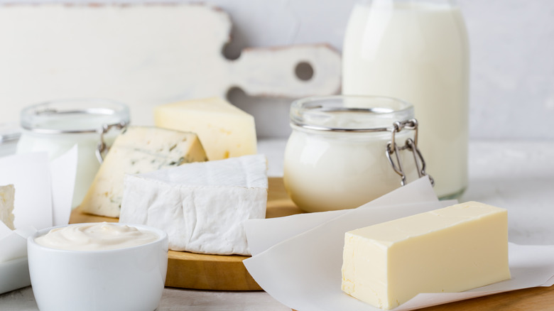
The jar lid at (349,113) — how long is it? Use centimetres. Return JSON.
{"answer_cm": 9.2}
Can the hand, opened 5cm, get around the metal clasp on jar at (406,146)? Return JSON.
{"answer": true}
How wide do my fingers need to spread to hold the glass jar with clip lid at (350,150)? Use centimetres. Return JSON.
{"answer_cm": 9.8}
